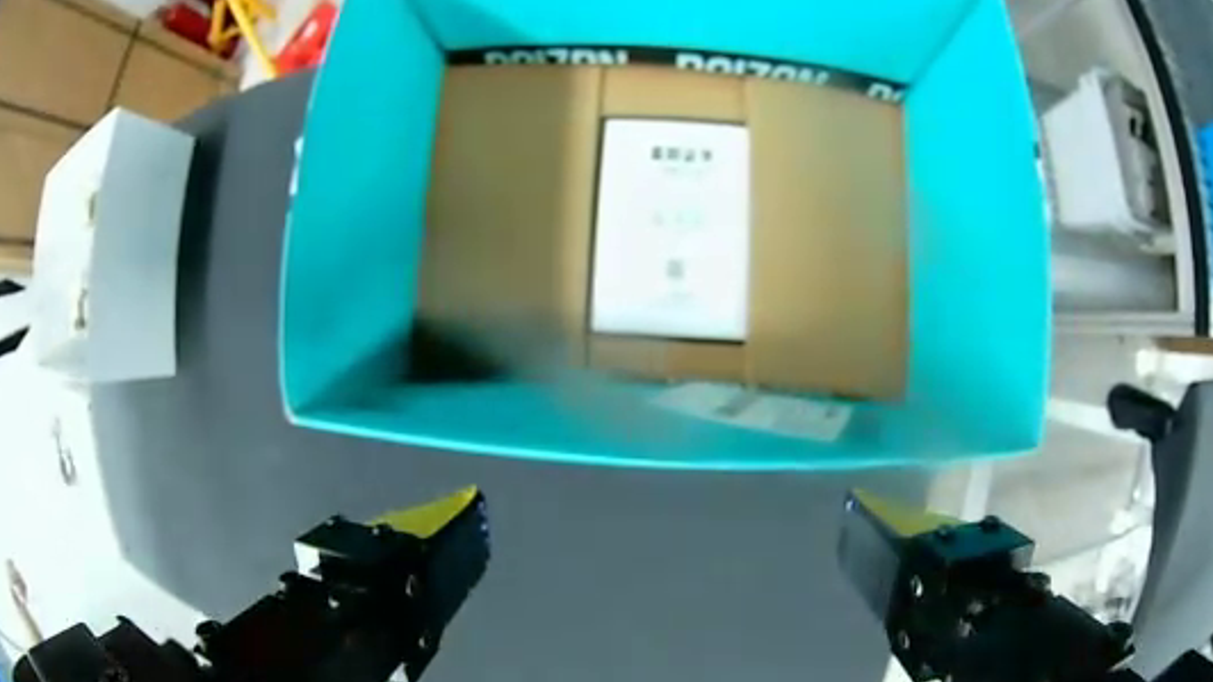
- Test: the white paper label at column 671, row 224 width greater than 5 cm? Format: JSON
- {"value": true}
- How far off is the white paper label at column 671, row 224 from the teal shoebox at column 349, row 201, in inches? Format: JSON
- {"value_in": 8.8}
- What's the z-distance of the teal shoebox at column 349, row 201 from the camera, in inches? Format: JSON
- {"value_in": 9.4}
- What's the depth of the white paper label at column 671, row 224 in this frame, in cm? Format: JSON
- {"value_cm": 34.8}
